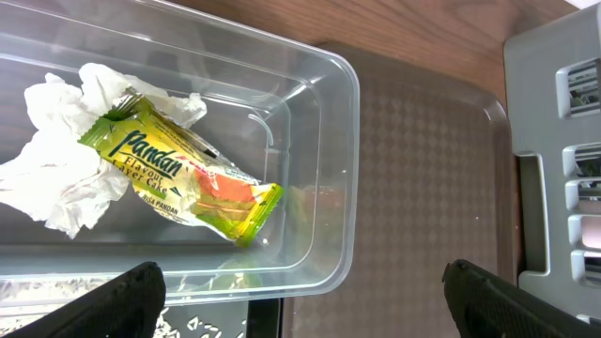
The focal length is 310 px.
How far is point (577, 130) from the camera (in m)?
0.35
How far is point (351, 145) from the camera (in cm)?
17.3
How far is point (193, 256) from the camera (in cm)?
22.2
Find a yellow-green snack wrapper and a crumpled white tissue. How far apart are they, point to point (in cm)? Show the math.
Yellow-green snack wrapper: at (178, 174), depth ≈ 20.4 cm
Crumpled white tissue: at (56, 169), depth ≈ 17.6 cm
Difference in the image plane ≈ 6.1 cm
Depth difference = 20.4 - 17.6 = 2.8 cm
Distance = √(difference in the image plane² + depth difference²) = √(6.1² + 2.8²) = 6.7 cm
